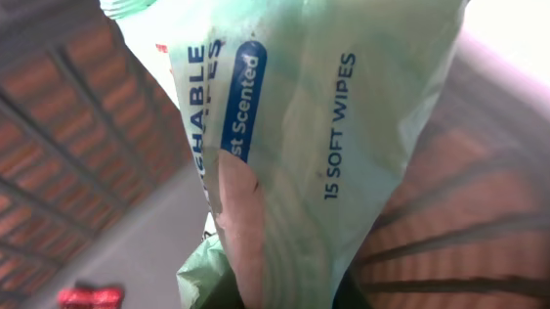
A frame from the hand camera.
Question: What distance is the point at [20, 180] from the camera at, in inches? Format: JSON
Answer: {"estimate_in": 8.6}

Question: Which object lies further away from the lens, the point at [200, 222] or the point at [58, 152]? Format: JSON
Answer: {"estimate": "point at [200, 222]"}

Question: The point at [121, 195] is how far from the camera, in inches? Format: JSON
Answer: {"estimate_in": 12.5}

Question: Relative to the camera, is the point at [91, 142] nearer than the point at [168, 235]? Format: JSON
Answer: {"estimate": true}

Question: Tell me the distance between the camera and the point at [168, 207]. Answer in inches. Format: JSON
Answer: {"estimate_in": 14.2}

